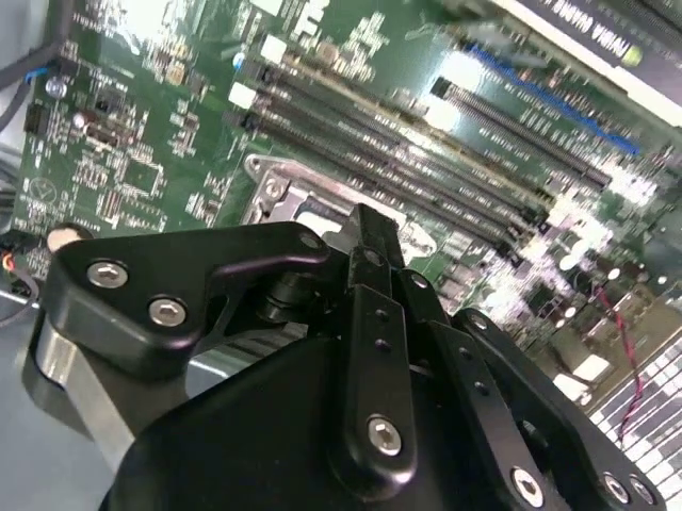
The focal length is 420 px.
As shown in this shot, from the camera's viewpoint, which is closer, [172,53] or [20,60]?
[20,60]

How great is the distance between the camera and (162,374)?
7.2 cm

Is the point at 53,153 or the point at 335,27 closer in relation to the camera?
the point at 335,27

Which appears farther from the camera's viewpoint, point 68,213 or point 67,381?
point 68,213

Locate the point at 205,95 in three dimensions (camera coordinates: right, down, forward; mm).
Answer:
(-58, -68, 182)

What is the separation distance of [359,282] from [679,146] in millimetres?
111

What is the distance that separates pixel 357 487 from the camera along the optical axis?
61 millimetres

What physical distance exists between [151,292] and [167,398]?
18 mm

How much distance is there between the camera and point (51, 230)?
0.675ft

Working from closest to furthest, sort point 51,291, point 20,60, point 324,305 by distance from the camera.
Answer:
point 51,291 < point 324,305 < point 20,60

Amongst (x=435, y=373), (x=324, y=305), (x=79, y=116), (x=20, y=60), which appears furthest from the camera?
(x=79, y=116)

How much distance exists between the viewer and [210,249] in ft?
0.304

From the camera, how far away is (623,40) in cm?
11.0

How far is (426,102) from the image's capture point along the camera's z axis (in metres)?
0.184

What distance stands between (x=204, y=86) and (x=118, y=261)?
0.127 meters

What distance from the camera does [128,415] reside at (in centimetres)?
6.5

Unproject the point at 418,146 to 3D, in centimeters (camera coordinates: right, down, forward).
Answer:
(3.6, -4.8, 19.2)

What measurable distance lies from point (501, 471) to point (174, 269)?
0.222ft

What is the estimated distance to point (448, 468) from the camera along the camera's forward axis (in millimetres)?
73

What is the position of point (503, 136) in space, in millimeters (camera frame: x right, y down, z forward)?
(74, -52, 189)

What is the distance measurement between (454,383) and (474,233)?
138 mm

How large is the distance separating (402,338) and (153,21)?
0.530 ft

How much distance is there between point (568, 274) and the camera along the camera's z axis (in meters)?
0.226
